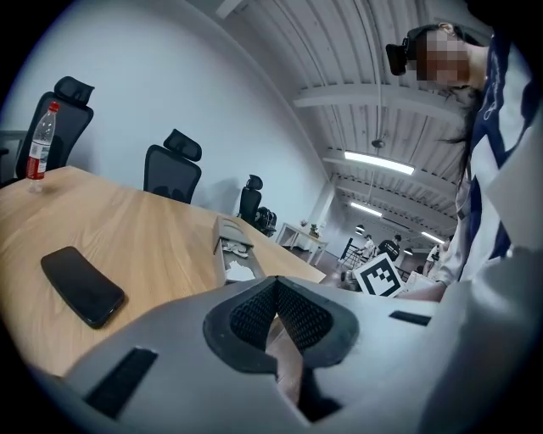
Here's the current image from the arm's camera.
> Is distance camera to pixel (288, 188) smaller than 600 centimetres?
Yes.
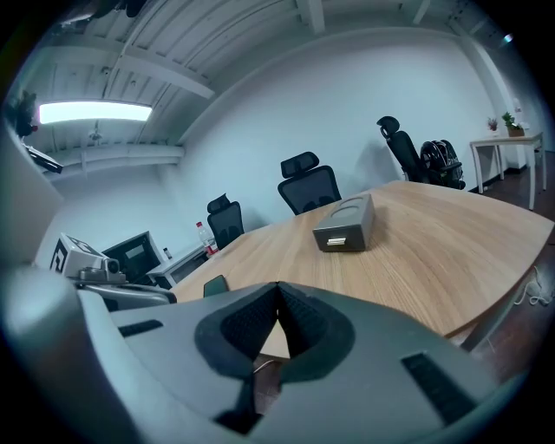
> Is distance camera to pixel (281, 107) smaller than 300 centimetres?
Yes.
